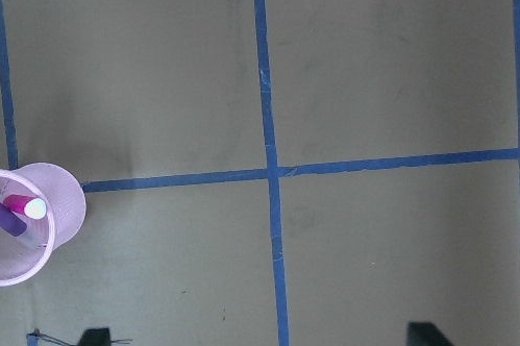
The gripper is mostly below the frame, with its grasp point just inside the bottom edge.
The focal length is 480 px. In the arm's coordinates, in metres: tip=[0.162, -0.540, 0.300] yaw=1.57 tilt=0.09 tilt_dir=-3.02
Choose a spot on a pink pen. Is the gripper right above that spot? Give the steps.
Pink pen: pixel (31, 207)
Going straight down, the gripper lands at: (237, 216)
Error right in the image ~ -0.154 m
Error up in the image ~ 0.023 m
Image right, in the arm's axes = (cos(yaw), sin(yaw)) = (cos(1.57), sin(1.57)) = (0.001, 1.000)
Image up, in the arm's axes = (-sin(yaw), cos(yaw)) = (-1.000, 0.001)
Move = error right * image right + error up * image up = -0.154 * (0.001, 1.000) + 0.023 * (-1.000, 0.001) = (-0.023, -0.154) m
Target = tip + move = (0.162, -0.540) + (-0.023, -0.154) = (0.139, -0.694) m
Length of the move = sqrt((-0.023)**2 + (-0.154)**2) = 0.156 m
Lined up (within 0.02 m)? 0.156 >= 0.02, so no
